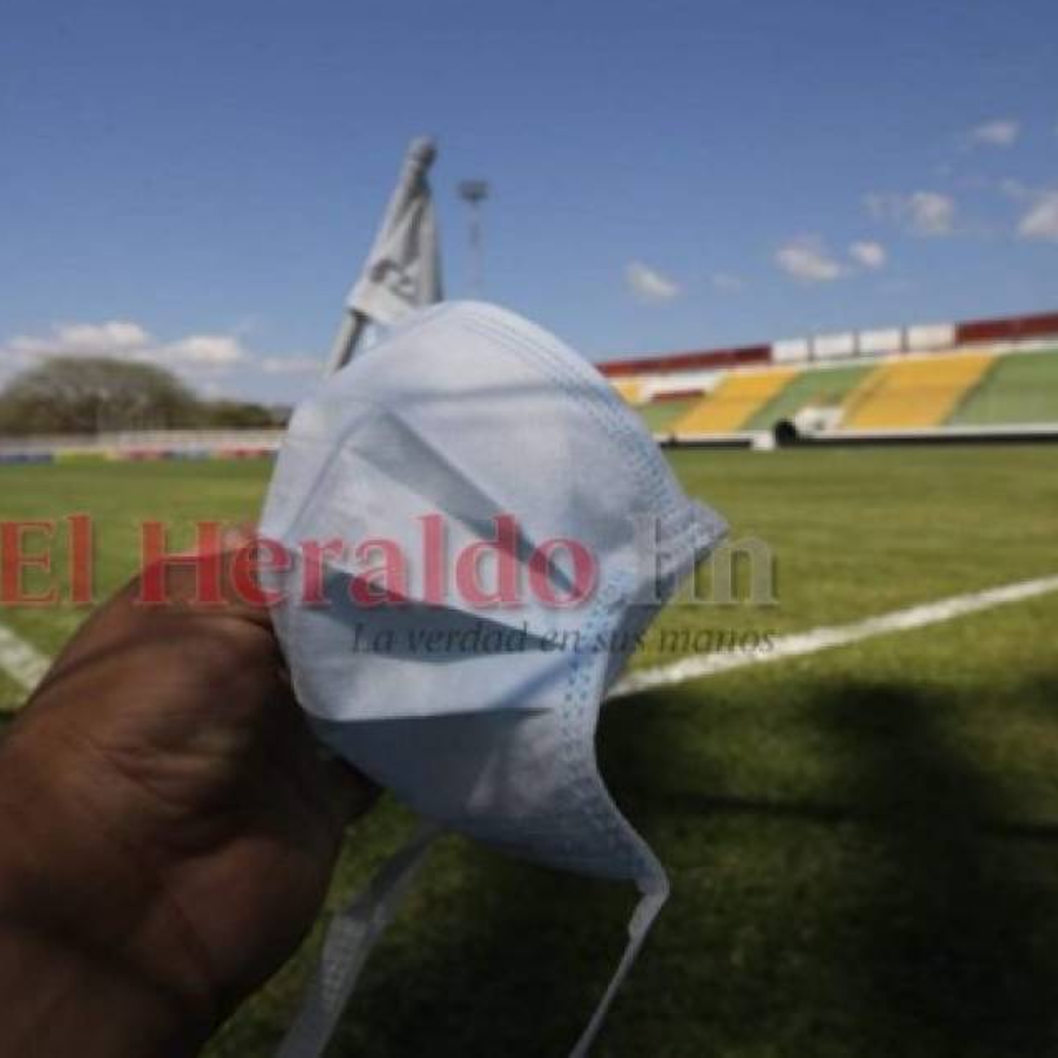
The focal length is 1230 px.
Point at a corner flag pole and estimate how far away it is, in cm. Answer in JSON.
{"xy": [396, 259], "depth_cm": 269.5}
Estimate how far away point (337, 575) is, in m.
2.15
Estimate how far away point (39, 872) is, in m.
2.16
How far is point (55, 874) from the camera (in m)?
2.16
